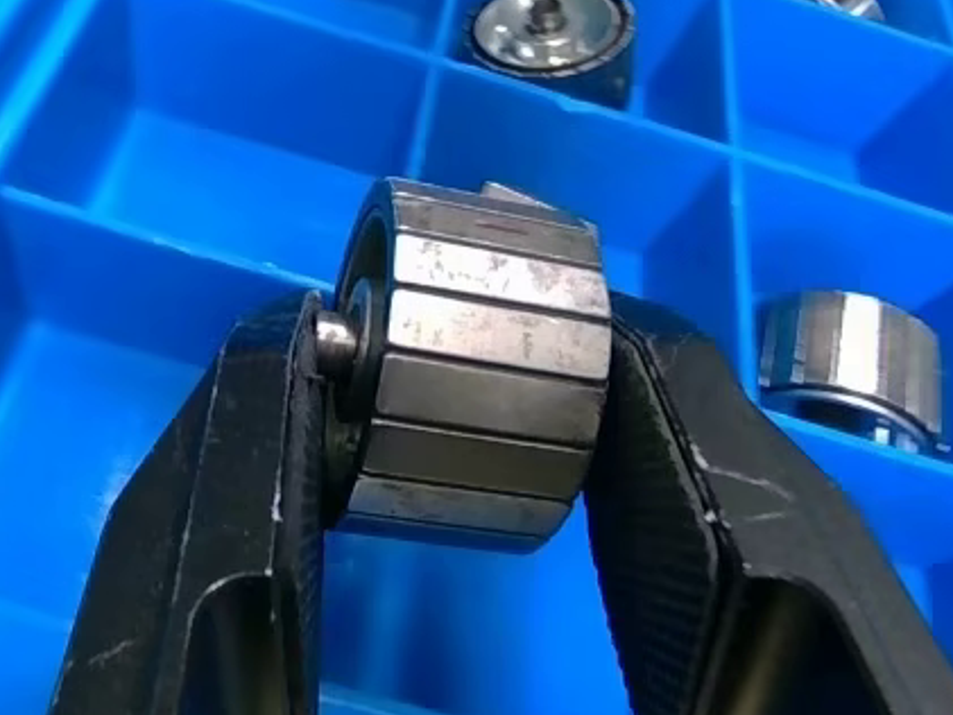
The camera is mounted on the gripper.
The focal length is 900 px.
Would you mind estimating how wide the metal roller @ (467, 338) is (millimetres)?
About 27 mm, judging by the image.
